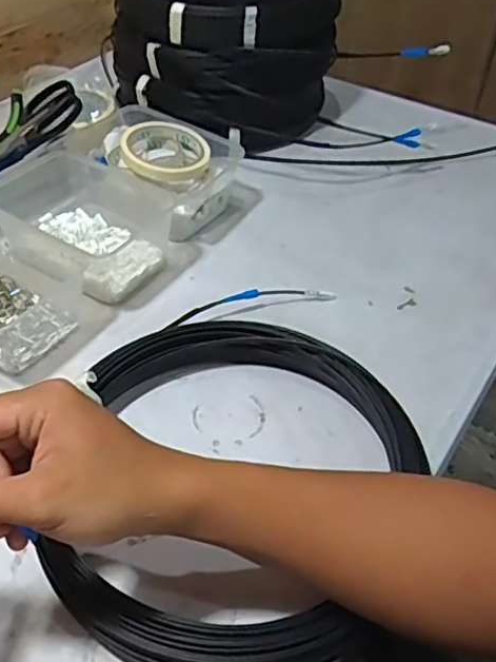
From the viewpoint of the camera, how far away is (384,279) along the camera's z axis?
646 millimetres

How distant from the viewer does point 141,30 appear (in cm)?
76.6

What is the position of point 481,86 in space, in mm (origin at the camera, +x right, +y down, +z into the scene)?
(521, -541, 1436)

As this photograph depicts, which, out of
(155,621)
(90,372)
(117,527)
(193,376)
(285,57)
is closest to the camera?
(117,527)

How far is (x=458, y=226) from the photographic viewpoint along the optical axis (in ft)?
2.353

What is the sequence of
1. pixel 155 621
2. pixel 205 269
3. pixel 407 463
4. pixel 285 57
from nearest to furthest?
pixel 155 621, pixel 407 463, pixel 205 269, pixel 285 57

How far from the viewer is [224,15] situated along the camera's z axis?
0.711m

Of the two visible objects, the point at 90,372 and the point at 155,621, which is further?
the point at 90,372

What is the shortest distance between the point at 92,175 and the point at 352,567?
1.746ft

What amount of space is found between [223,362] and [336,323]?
0.391 feet

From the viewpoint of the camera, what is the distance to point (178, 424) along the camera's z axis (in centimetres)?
51.8

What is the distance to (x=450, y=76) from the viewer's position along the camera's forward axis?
4.872ft

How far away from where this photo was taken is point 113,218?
69.5 centimetres

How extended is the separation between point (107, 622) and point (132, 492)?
4.24 inches

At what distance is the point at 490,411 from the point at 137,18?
107.6cm

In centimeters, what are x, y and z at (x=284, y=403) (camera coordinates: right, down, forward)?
(3.1, 6.1, 53.1)

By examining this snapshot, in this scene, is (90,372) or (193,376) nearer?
(90,372)

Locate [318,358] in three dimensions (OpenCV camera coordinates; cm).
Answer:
(5.8, 2.4, 52.3)

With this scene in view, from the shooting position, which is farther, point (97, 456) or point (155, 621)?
point (155, 621)

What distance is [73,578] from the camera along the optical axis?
38.3cm

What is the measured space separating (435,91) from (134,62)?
3.193ft

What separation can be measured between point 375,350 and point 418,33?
1148mm

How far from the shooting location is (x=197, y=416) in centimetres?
52.5
